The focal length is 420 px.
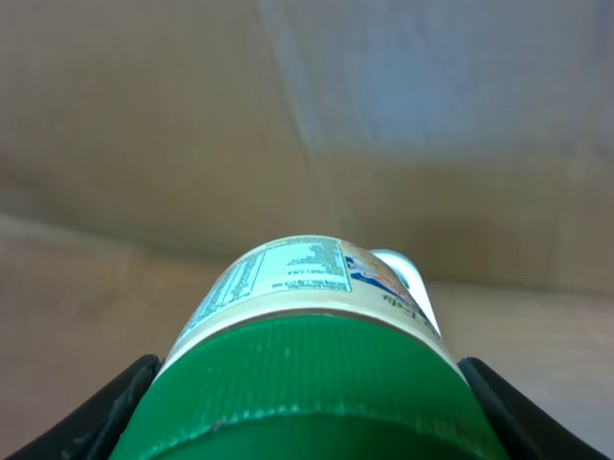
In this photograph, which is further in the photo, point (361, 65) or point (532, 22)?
point (361, 65)

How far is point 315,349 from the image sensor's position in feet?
0.216

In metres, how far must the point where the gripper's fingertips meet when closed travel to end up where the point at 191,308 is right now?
0.297

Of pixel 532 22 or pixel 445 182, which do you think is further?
pixel 445 182

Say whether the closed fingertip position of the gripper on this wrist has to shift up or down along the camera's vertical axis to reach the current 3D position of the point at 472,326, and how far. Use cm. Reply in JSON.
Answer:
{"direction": "down", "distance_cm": 3.2}

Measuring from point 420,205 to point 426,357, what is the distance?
0.207 metres

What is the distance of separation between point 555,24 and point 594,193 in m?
0.098

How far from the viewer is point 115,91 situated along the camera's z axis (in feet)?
0.956

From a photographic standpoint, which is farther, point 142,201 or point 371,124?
point 142,201

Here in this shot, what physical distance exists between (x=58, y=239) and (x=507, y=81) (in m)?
0.512

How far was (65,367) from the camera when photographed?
367mm

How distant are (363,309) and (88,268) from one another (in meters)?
0.447

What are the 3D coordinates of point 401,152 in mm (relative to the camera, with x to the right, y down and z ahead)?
(55, -45, 240)

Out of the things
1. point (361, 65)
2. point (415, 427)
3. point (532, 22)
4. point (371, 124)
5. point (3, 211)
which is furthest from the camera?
point (3, 211)

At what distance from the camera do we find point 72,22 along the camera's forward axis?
0.846 feet

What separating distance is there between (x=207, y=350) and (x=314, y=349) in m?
0.019

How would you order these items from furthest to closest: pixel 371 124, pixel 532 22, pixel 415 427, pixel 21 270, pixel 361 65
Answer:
pixel 21 270, pixel 371 124, pixel 361 65, pixel 532 22, pixel 415 427

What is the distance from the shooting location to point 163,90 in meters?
0.272

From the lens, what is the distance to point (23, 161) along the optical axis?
422 millimetres

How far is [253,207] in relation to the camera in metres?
0.334

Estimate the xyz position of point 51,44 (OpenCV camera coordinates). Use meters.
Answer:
(-0.170, -0.124, 0.280)

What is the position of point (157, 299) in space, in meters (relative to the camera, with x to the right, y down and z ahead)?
(-0.138, 0.065, 0.389)

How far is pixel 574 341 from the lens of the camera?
254 mm

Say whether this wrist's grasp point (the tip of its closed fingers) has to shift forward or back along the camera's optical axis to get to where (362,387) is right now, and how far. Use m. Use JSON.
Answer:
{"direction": "back", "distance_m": 0.036}

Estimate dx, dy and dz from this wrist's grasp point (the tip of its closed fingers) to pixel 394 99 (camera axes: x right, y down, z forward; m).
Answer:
(0.043, -0.103, 0.120)

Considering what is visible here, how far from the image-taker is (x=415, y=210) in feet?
0.894

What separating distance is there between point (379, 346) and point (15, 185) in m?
0.532
